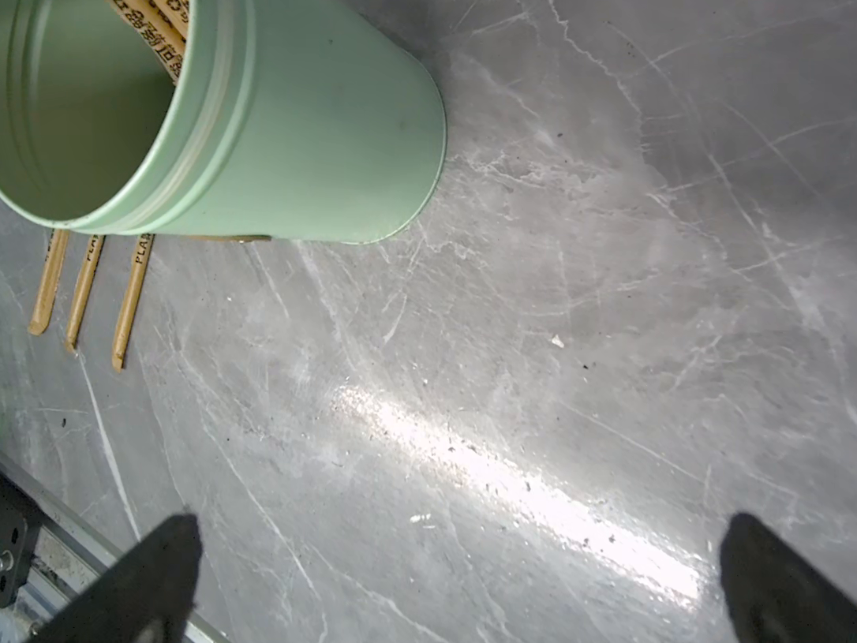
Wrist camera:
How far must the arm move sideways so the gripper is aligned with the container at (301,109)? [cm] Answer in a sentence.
It comes to 5 cm left.

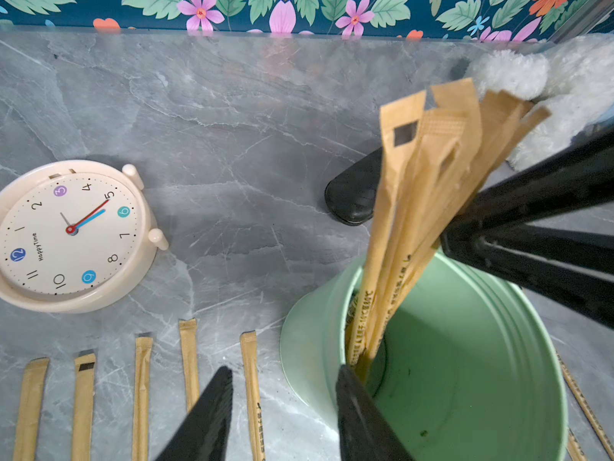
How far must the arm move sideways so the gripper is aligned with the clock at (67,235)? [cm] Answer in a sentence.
It comes to 19 cm left.

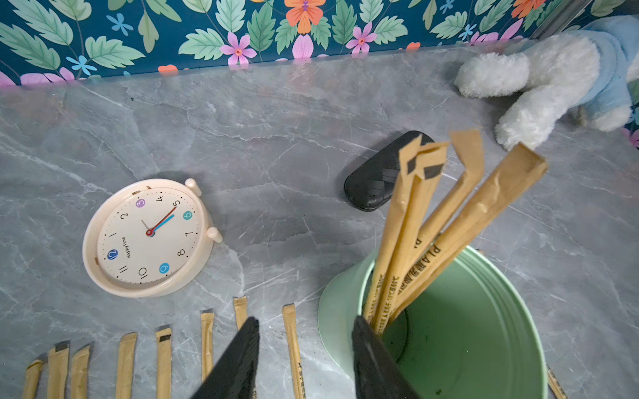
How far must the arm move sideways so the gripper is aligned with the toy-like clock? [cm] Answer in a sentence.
It comes to 18 cm left.

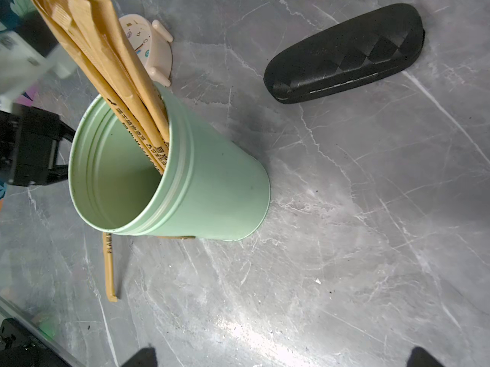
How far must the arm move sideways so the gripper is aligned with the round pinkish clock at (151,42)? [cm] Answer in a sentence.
It comes to 18 cm left.

